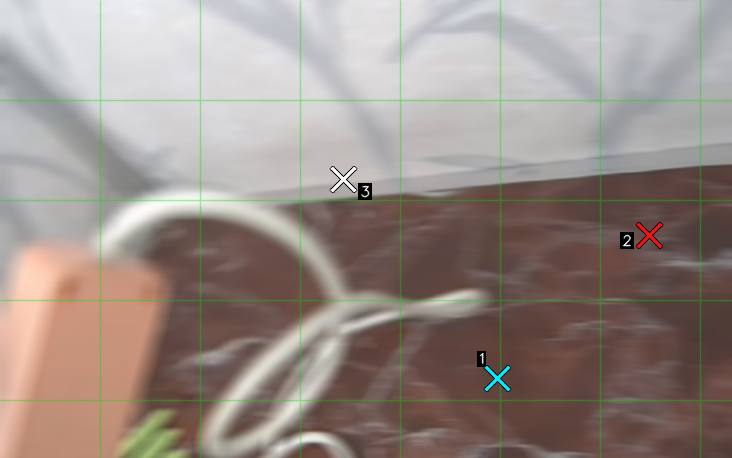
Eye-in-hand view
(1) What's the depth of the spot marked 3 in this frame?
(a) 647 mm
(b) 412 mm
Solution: (a) 647 mm
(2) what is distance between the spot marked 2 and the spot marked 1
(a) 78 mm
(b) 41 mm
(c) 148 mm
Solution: (c) 148 mm
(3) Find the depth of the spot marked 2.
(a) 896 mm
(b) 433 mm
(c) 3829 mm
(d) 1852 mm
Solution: (b) 433 mm
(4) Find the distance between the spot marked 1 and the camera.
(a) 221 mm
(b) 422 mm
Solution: (b) 422 mm
